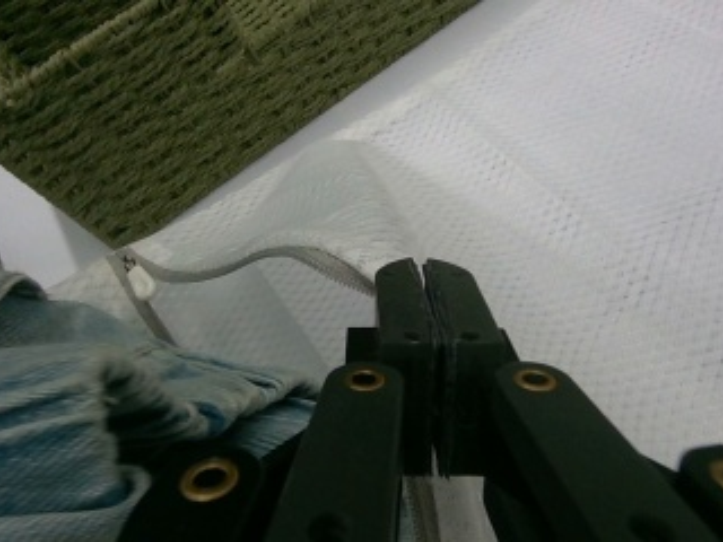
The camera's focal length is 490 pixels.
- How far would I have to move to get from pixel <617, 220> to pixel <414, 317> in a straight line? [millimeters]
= 208
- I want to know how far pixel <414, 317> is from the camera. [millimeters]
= 87
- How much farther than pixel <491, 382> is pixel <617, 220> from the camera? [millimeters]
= 178
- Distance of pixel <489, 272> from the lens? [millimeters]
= 256
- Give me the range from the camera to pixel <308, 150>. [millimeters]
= 333
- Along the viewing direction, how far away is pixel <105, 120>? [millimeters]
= 272
